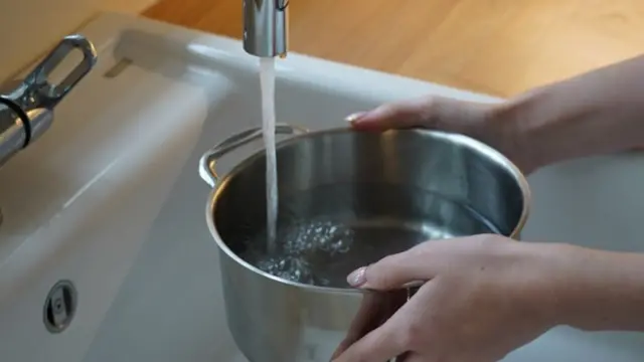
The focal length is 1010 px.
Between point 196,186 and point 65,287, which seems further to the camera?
point 196,186

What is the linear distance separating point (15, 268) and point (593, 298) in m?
0.36

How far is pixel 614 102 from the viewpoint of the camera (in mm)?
720

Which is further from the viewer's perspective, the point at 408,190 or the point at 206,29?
the point at 206,29

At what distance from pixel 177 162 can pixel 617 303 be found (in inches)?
15.1

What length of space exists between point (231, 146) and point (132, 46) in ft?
0.73

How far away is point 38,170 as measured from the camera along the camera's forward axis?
2.39ft

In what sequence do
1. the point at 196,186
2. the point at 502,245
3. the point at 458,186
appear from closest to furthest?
the point at 502,245, the point at 458,186, the point at 196,186

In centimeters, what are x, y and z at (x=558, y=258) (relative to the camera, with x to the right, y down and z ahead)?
(13, 4, 55)

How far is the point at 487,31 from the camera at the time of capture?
3.17 ft

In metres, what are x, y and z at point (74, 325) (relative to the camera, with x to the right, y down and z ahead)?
(-0.17, 0.10, 0.71)

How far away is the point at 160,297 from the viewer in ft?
2.66

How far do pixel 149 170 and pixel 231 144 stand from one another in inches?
3.9

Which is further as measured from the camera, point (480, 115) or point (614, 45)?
point (614, 45)

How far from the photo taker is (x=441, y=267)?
55 cm

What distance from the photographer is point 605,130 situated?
726 mm

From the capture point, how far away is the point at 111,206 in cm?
72

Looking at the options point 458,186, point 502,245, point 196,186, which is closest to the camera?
point 502,245

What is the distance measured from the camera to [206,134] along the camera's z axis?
0.84 meters

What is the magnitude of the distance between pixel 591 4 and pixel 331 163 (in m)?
0.45

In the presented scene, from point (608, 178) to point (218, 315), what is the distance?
346mm

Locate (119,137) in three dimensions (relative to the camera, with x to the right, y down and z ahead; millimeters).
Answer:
(-155, -33, 771)

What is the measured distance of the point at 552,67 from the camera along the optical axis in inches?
35.9
